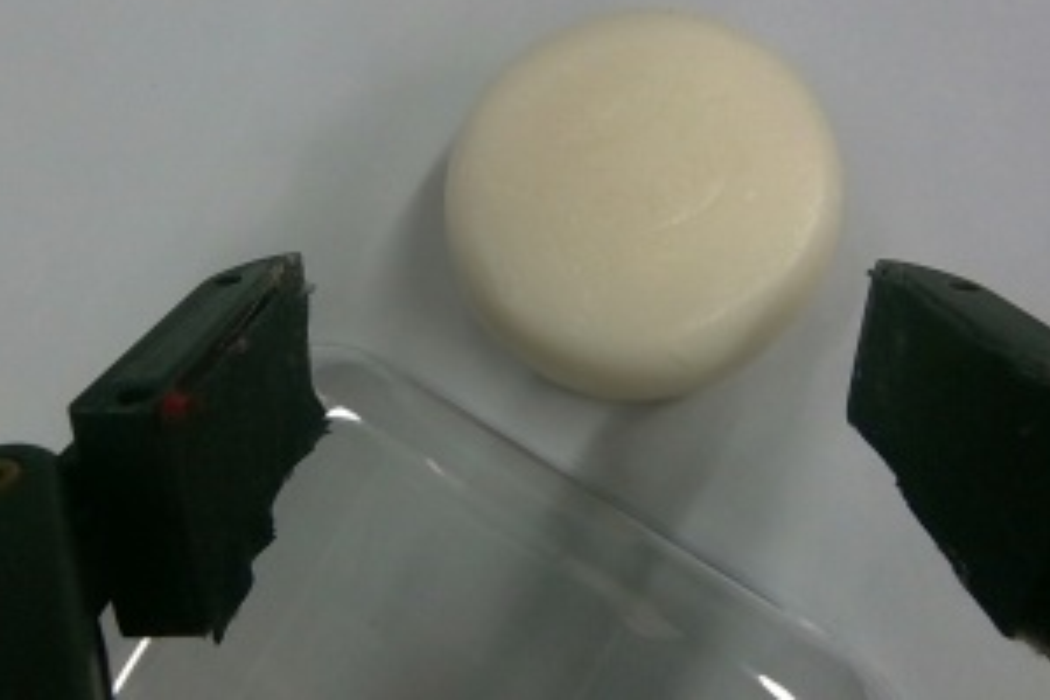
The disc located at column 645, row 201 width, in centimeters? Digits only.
6.7
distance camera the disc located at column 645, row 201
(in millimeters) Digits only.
122
